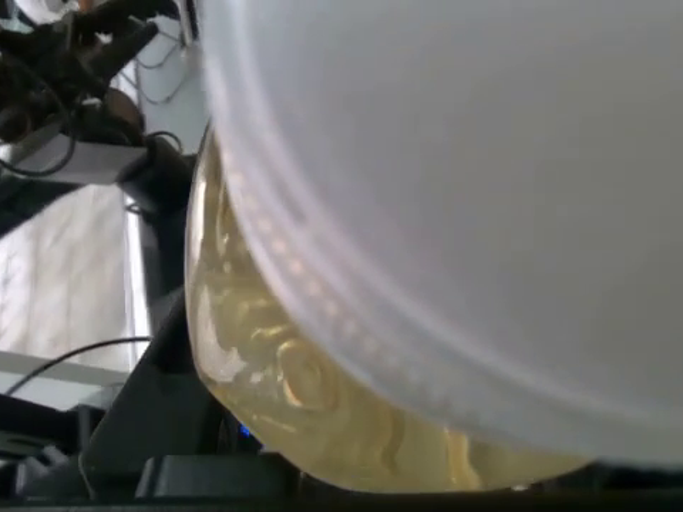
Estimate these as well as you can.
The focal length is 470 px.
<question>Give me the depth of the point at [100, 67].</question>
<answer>16.8 in.</answer>
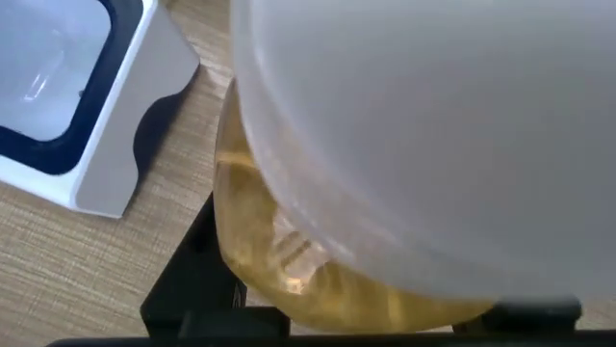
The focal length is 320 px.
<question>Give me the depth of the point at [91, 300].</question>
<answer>7.1 in.</answer>
